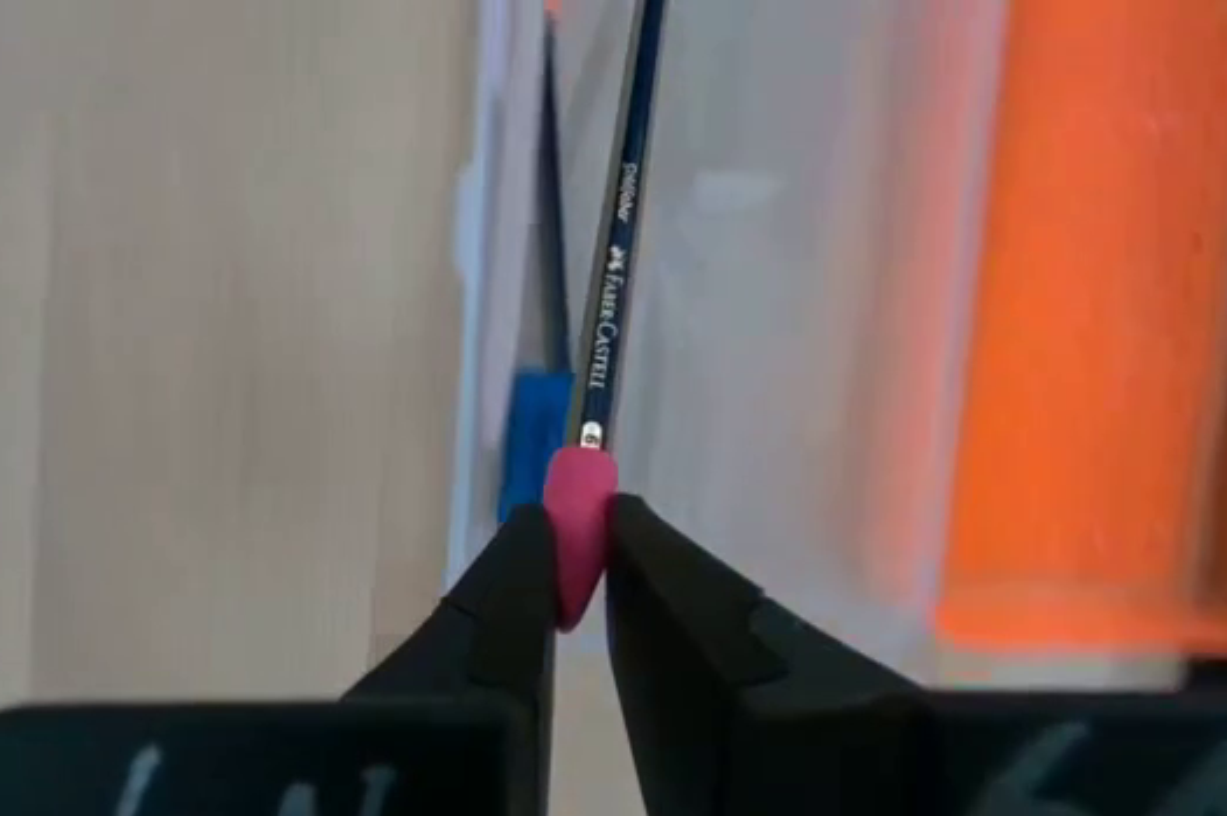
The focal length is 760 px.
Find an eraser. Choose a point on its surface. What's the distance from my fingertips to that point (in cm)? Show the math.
Where the fingertips would meet: at (578, 550), depth ≈ 10.9 cm
Eraser: at (582, 469), depth ≈ 10.4 cm
Forward = object depth - fingertip depth = 10.4 - 10.9 = -0.5 cm
Right of the fingertips ≈ 0.0 cm
Down from the fingertips ≈ -1.2 cm
Straight-line distance = √(forward² + right² + down²) = √((-0.5)² + 0.0² + (-1.2)²) = 1.3 cm
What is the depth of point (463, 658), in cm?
6.4
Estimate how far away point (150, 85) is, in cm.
19.9
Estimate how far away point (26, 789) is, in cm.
3.5
